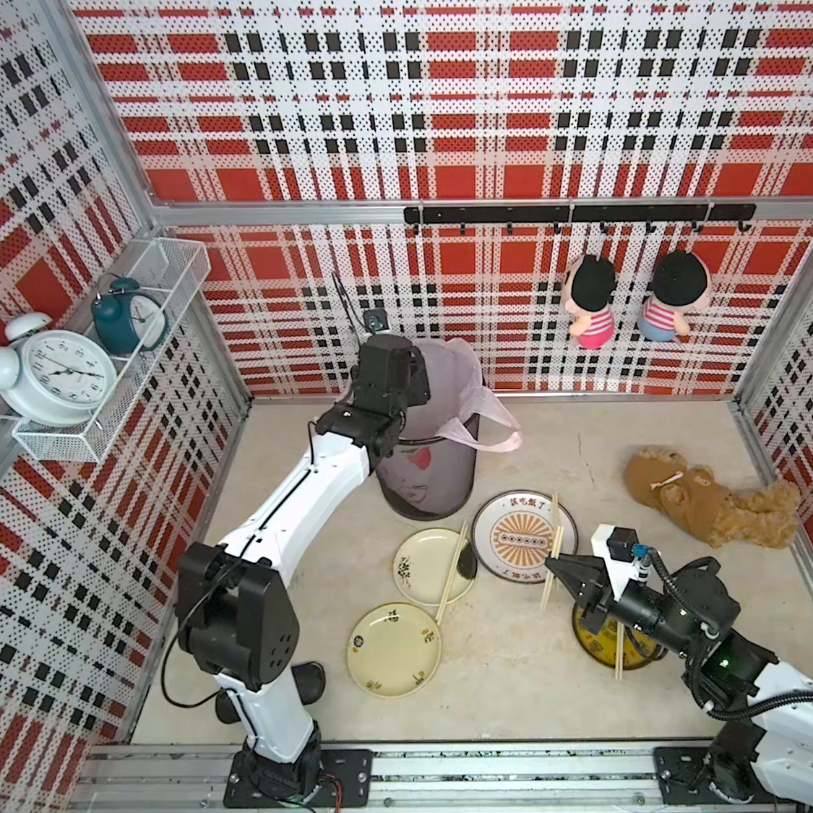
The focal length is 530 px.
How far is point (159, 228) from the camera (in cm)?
91.3
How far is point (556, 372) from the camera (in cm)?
126.9
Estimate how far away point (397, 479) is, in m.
0.92
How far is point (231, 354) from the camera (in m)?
1.18
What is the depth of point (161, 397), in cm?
97.1
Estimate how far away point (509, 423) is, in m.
0.83
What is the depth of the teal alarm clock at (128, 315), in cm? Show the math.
Real size ≈ 11.2 cm
Edge pixels: (128, 277), (128, 353)
Apparent size = 353 - 277 = 76 px
Distance from the camera = focal length · real size / apparent size = 530 · 11.2 / 76 = 78.1 cm
